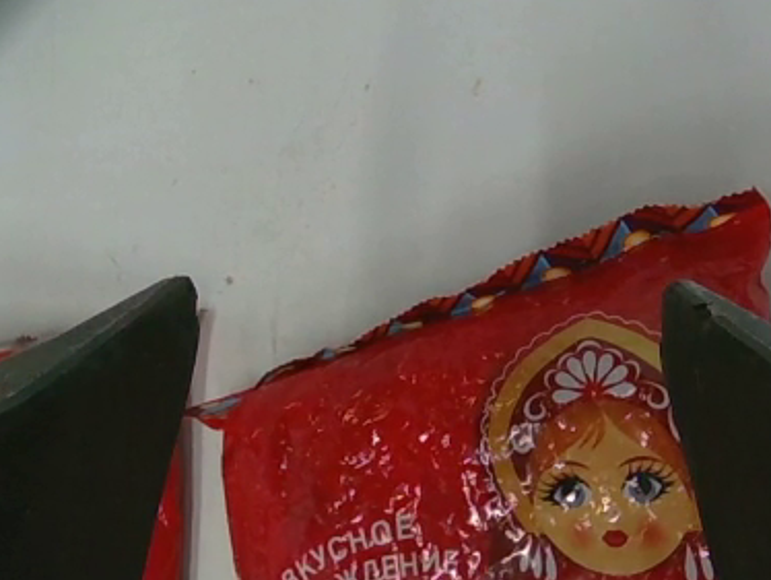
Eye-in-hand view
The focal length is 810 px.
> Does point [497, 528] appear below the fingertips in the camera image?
yes
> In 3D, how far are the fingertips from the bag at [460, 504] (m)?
approximately 0.111 metres
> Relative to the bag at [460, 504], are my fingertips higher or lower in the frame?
higher
